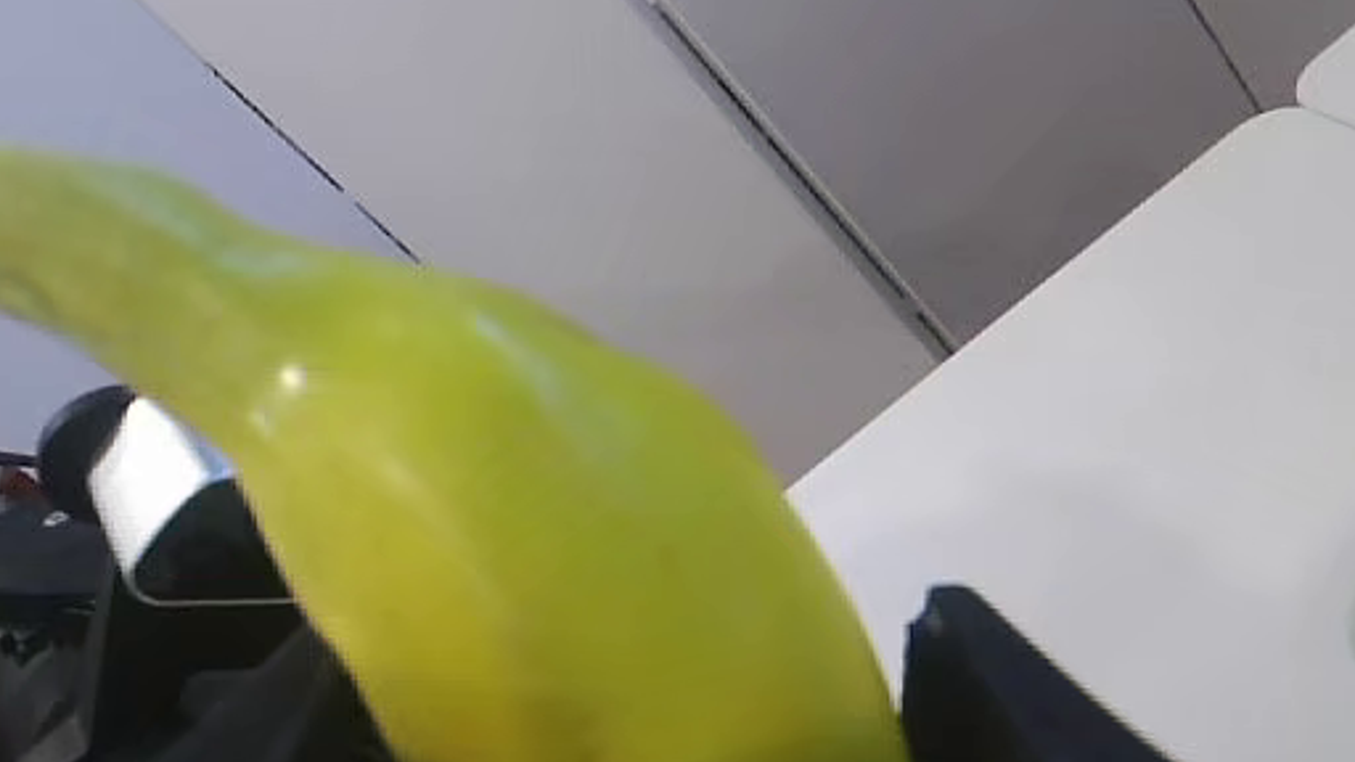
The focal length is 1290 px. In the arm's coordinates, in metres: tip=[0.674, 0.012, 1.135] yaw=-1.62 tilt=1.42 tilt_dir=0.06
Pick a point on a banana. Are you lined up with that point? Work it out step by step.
Banana: at (570, 620)
Where the gripper would land if it went straight down: (639, 627)
Offset right in the picture ~ 0.009 m, ignoring height (the point only appears left of the landing spot because of the viewpoint)
Offset up in the picture ~ -0.020 m
Picture right, in the arm's axes = (cos(yaw), sin(yaw)) = (cos(-1.62), sin(-1.62)) = (-0.049, -0.999)
Picture up, in the arm's axes = (-sin(yaw), cos(yaw)) = (0.999, -0.049)
Move = offset right * picture right + offset up * picture up = 0.009 * (-0.049, -0.999) + (-0.020) * (0.999, -0.049) = (-0.020, -0.008) m
Goal = tip + move = (0.674, 0.012) + (-0.020, -0.008) = (0.654, 0.004) m
Length of the move = sqrt((-0.020)**2 + (-0.008)**2) = 0.022 m
Lined up (within 0.02 m)? 0.022 >= 0.02, so no
